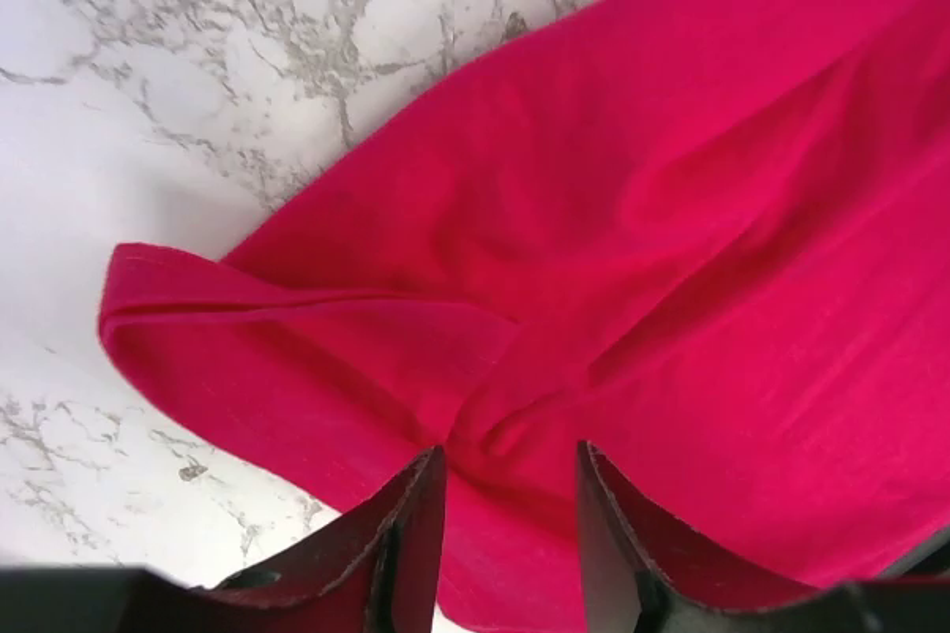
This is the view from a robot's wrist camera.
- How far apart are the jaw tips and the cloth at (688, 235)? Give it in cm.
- 9.7 centimeters from the fingertips.
